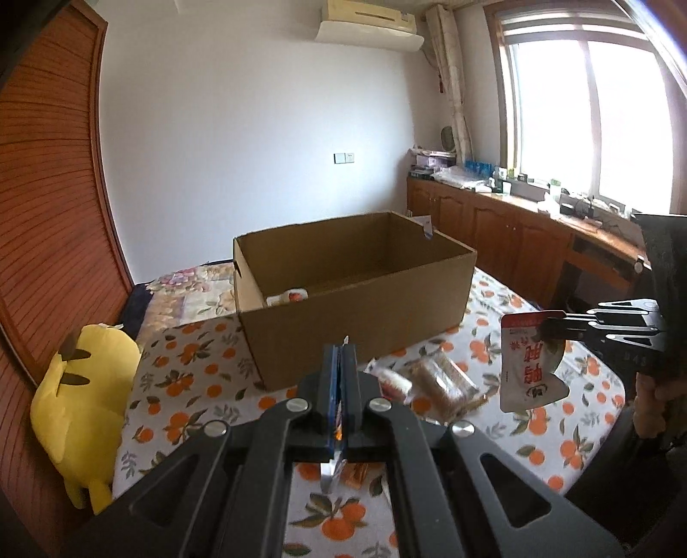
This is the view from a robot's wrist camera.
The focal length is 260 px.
The distance between the lens and the open cardboard box at [357, 296] is 0.9 ft.
The distance between the lens and the cereal bar pack at [442, 380] is 0.9 ft.
The distance between the lens and point [278, 98] is 5.1 ft.
